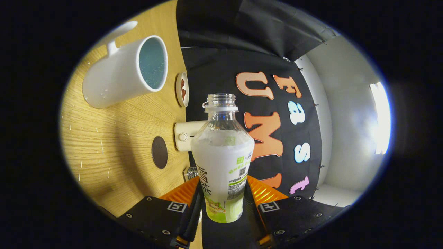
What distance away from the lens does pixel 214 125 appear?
94 mm

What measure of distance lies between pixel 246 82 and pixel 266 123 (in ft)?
1.264

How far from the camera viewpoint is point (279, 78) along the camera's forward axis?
0.909 metres

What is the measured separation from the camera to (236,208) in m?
0.109

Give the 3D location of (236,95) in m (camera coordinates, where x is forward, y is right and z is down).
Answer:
(0.756, 0.086, -0.266)

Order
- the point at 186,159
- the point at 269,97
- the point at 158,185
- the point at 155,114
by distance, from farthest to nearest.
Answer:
the point at 269,97, the point at 186,159, the point at 155,114, the point at 158,185

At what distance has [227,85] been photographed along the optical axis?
76.4cm

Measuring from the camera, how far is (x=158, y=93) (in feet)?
0.854

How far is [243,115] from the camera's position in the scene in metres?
0.724

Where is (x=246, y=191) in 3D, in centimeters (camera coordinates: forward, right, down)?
(10.3, 2.4, 7.7)

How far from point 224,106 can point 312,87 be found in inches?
68.07

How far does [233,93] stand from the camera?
0.756m

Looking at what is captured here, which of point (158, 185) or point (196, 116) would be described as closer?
point (158, 185)

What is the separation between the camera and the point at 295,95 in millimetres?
927

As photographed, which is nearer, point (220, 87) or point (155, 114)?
point (155, 114)

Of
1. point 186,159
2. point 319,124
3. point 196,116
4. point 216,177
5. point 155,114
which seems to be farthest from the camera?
point 319,124

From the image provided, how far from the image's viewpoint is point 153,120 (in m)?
0.233

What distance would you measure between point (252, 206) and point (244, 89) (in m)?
0.825

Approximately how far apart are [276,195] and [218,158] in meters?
0.072

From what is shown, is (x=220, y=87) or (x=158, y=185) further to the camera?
(x=220, y=87)

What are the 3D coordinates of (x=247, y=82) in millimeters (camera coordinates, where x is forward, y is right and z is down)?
(804, 179, -415)

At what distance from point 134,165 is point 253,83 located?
2.997ft

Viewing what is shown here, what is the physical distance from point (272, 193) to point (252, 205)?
1.03 inches
